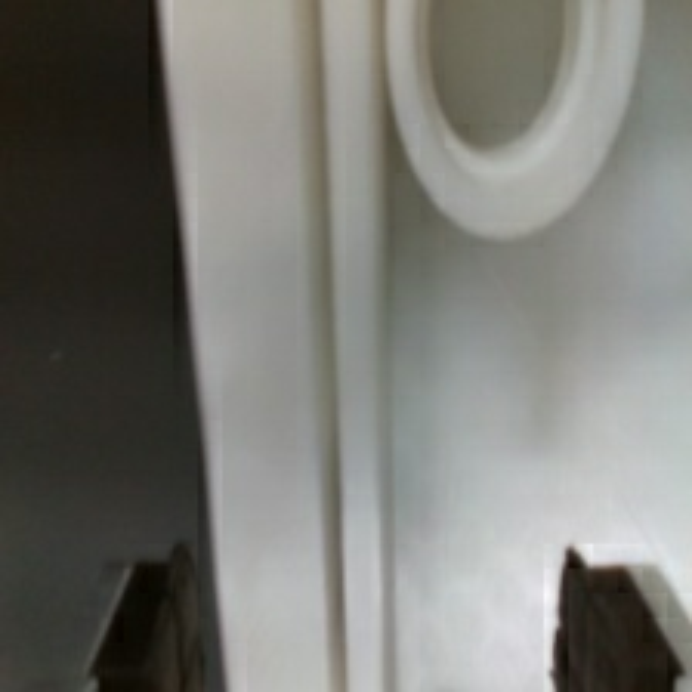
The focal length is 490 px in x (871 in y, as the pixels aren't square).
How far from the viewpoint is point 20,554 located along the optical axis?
0.128 meters

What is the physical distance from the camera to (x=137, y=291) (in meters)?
0.110

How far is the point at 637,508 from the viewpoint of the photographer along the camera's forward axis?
0.101 metres

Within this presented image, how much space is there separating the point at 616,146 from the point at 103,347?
0.364 ft

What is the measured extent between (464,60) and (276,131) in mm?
39

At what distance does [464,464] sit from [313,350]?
0.138 feet

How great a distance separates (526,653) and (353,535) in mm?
51

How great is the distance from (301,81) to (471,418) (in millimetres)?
54

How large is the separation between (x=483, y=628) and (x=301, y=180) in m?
0.073

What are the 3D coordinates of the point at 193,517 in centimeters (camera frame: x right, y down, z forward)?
(-3.8, 2.4, 11.8)

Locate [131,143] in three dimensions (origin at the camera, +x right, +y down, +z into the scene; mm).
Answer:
(-47, -24, 104)

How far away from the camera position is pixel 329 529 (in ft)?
0.279

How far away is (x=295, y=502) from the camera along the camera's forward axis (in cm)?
8.4

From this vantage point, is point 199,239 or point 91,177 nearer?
point 199,239

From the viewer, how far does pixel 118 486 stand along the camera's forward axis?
0.120 meters

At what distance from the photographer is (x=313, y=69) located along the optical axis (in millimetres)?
72

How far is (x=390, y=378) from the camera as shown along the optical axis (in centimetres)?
10.3

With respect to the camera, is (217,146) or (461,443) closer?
(217,146)

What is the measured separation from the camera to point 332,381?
0.080 m

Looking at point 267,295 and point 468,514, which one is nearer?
point 267,295

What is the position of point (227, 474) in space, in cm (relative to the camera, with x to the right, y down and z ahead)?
(-2.1, 1.3, 8.5)
